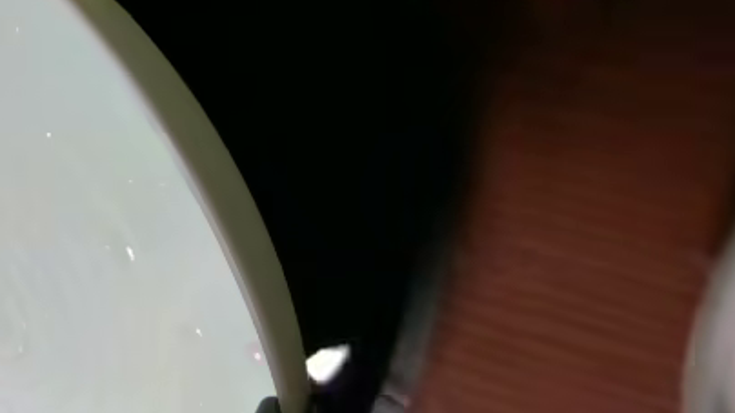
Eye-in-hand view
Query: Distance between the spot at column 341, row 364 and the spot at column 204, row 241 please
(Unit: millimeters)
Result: Approx. 81 mm.
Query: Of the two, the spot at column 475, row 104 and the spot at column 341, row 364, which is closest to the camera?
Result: The spot at column 475, row 104.
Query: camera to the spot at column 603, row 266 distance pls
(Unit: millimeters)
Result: Approx. 151 mm.
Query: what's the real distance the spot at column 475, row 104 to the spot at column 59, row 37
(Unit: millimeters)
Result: Approx. 90 mm.
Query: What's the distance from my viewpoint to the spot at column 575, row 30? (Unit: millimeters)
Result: Approx. 134 mm.
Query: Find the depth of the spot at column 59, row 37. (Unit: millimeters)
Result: Approx. 92 mm.
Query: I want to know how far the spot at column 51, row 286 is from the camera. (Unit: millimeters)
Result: Approx. 115 mm.
